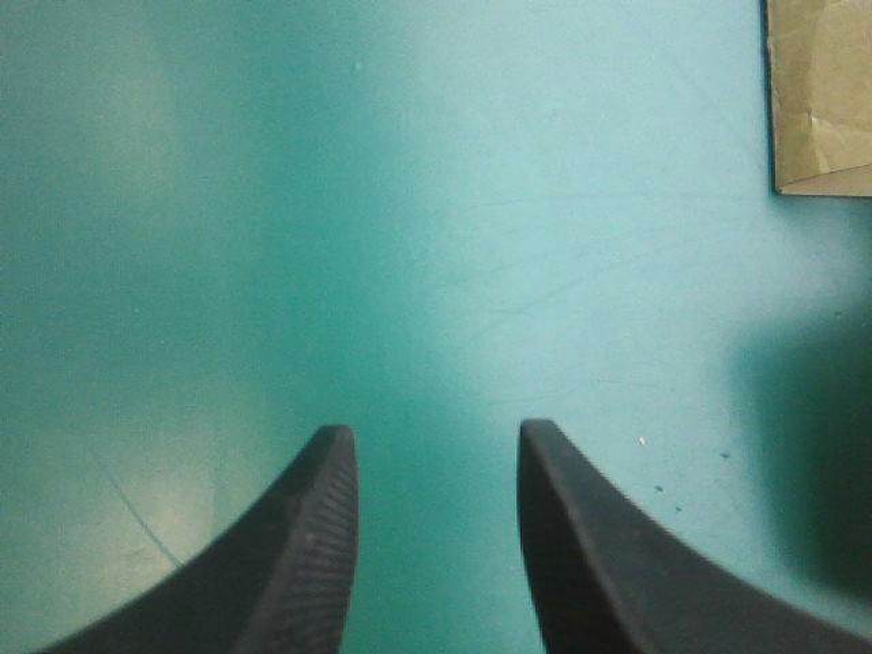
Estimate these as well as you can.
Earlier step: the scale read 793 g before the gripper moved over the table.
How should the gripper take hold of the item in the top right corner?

Grip it gently by an edge, because cardboard can crease or crush if squeezed hard.

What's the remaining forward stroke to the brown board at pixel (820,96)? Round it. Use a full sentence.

Along the tool axis, the brown board at pixel (820,96) sits beyond the tool tip by 18 cm.

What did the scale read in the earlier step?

793 g

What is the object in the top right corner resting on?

It is resting on a blue-green surface.

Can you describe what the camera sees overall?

The view is mostly a smooth blue-green surface with faint scratches, a few small specks and some soft shadows. Part of a brown cardboard item shows in the top right corner. Two dark, blurry gripper fingers reach in from the bottom edge.

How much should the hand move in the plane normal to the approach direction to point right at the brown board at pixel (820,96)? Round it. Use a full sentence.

The planar move that aligns the end effector with the brown board at pixel (820,96) is 16 cm right and 5 cm up.

